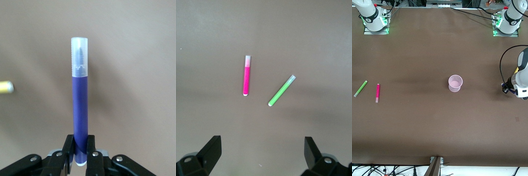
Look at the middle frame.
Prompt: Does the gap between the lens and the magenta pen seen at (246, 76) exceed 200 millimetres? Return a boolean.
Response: True

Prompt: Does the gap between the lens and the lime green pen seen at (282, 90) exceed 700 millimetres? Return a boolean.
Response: False

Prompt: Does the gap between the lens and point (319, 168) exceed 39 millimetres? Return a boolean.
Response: True

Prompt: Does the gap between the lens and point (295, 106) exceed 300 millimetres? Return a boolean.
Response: True

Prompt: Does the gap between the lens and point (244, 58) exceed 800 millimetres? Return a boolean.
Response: False

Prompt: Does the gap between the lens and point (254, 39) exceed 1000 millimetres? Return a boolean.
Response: False

